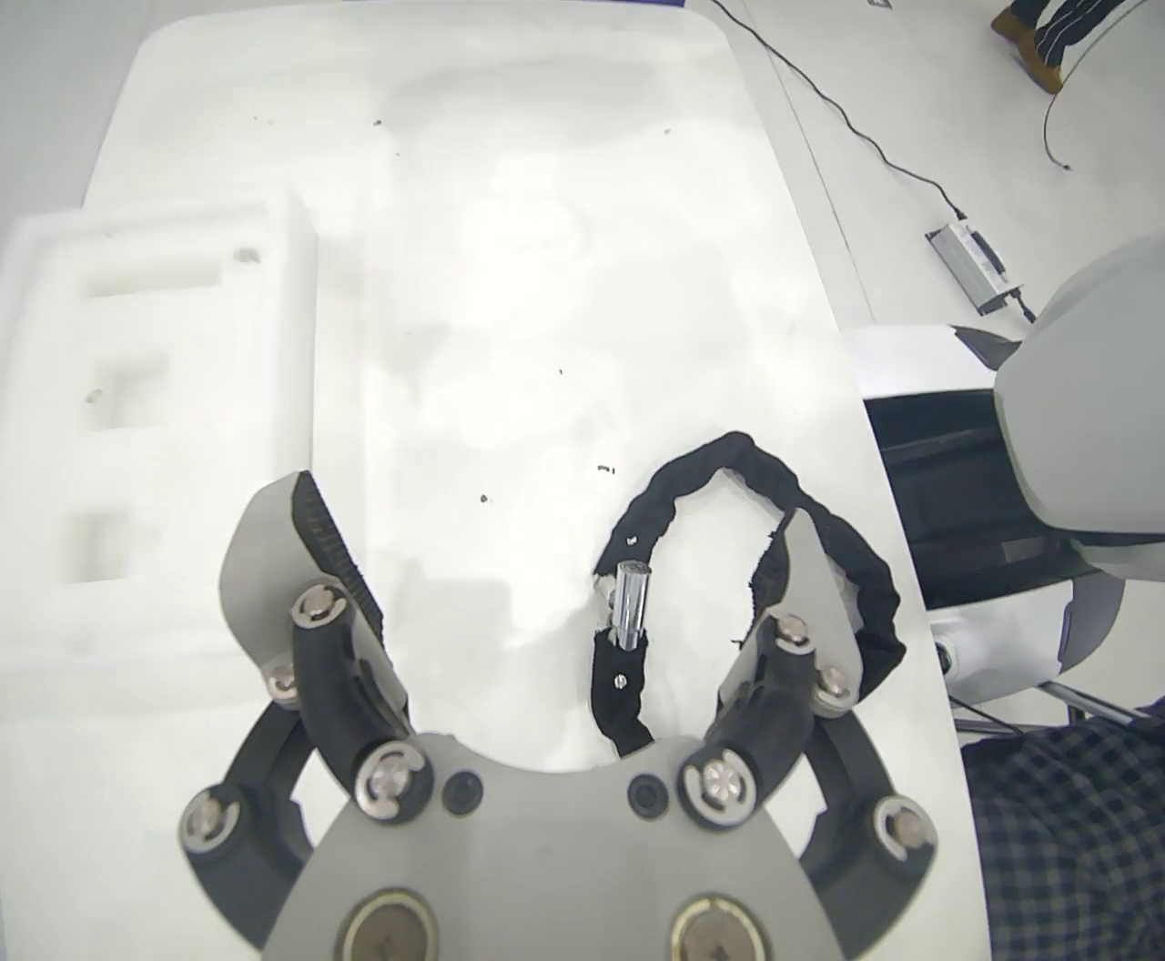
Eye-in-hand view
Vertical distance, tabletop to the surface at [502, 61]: 0.00 metres
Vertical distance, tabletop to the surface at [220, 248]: 0.03 metres
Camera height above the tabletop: 0.28 metres
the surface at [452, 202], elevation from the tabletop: 0.00 metres
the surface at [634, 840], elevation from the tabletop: 0.21 metres
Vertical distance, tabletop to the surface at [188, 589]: 0.03 metres
